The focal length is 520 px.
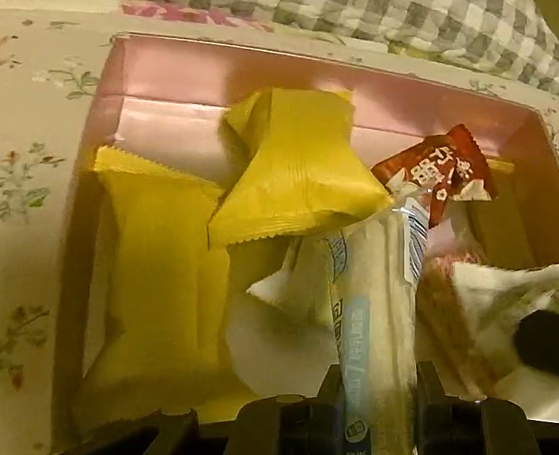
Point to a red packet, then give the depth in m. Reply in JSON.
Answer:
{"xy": [440, 174], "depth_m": 0.261}

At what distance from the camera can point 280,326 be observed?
23.0 centimetres

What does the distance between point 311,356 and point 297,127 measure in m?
0.10

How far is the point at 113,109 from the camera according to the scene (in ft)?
0.84

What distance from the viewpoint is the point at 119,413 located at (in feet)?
0.57

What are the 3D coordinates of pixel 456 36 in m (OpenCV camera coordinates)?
(0.132, -0.151, 0.369)

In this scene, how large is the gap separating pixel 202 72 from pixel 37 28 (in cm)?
12.2

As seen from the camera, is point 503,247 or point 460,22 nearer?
point 503,247

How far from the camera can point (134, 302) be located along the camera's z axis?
0.597 feet

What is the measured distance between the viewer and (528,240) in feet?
0.95

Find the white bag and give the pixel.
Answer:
(531, 286)

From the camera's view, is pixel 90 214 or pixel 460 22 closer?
pixel 90 214

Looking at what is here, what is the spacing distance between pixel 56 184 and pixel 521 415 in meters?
0.23

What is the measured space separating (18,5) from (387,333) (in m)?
0.32

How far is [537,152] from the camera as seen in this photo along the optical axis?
29.2cm

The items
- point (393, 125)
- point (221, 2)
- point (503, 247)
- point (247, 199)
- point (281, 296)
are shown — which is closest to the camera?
point (247, 199)

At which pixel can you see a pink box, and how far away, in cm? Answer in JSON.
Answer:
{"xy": [315, 77], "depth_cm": 27.6}

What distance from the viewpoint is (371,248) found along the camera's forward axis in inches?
5.49

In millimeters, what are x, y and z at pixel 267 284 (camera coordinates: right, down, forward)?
(-5, 24, 221)

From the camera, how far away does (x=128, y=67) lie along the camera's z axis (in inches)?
10.40
